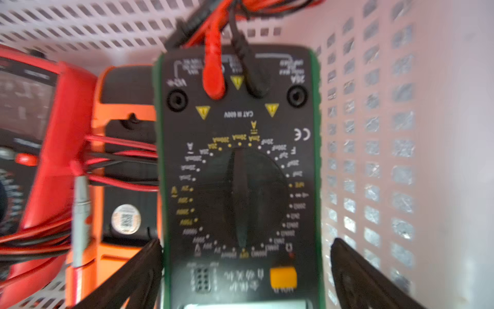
**Question:** What's the offset between my fingertips and the orange-cased multimeter @ (125, 210), per axis of my own frame? Answer in cm. Format: JSON Count right and down and forward as positive.
**Answer:** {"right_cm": -8.2, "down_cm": -0.1, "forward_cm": 2.6}

**Question:** i need the depth for the green multimeter @ (239, 146)
Answer in cm. Format: JSON
**Answer:** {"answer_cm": 8.1}

**Question:** How far across, left or right, is the green multimeter @ (239, 146) from the jaws? Answer in cm. Format: JSON Count right as positive.
**Answer:** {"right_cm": -0.3}

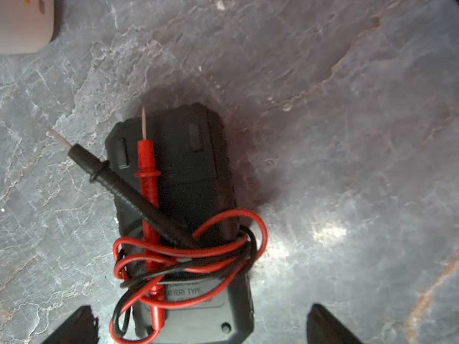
**Question:** What's the offset between my fingertips and the black multimeter, per axis of my own frame? Answer in cm. Format: JSON Positive means right and down and forward.
**Answer:** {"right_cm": -0.7, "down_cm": -5.3, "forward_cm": 6.0}

